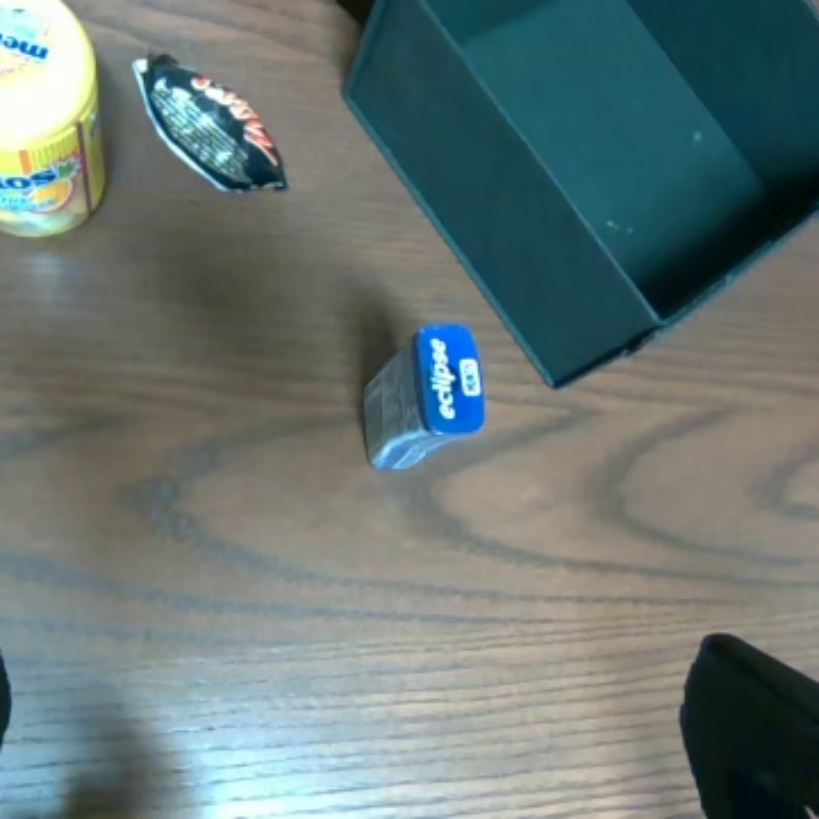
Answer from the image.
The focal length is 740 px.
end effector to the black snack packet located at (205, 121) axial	27.7 cm
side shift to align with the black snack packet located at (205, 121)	5.9 cm to the left
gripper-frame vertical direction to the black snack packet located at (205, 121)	up
